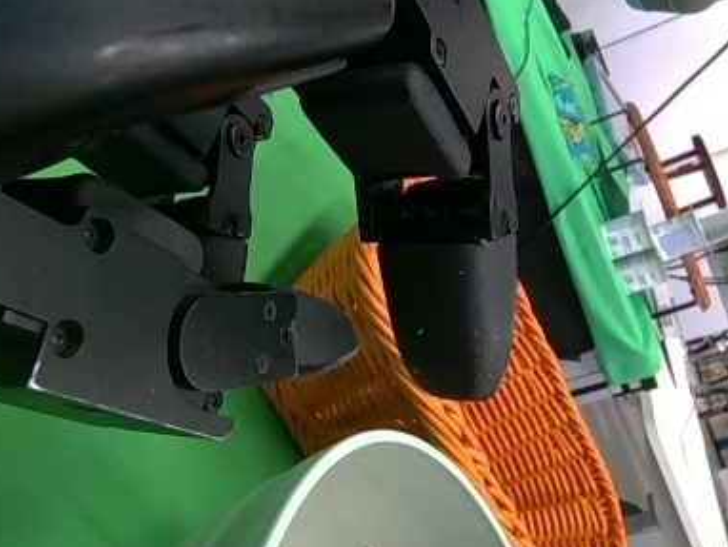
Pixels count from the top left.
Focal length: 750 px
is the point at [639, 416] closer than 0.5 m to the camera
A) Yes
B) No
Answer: B
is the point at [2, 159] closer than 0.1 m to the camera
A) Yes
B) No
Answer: A
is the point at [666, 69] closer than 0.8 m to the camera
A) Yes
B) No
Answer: B
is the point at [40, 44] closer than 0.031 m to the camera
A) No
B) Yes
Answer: A
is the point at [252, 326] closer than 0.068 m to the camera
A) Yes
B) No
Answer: B
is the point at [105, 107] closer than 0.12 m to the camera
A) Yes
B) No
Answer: A
